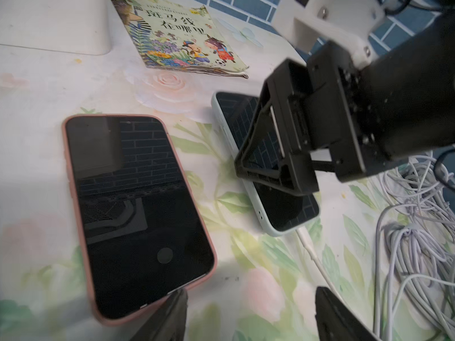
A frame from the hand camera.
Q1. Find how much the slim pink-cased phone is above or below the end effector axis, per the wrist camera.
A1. 2.0 cm down

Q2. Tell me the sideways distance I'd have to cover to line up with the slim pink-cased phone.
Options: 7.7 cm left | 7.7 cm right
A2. 7.7 cm left

